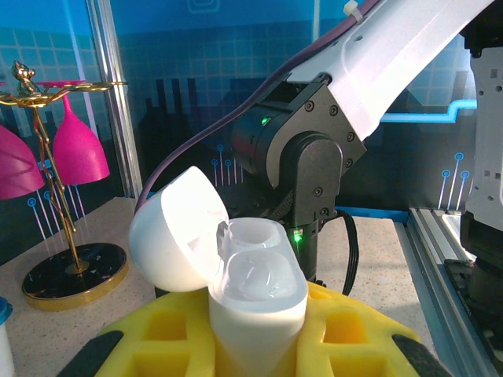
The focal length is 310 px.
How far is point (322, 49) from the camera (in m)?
0.216
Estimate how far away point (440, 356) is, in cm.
35.7
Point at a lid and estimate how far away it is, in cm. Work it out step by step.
Location: (177, 229)
Endpoints: (152, 196), (214, 278)
Size in the image = sqrt((214 - 152)^2 + (278 - 196)^2) = 103 px
Physical size ≈ 2.4 cm
Depth = focal length * physical size / size in the image = 310 * 2.4 / 103 = 7.2 cm
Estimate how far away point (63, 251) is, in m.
0.550
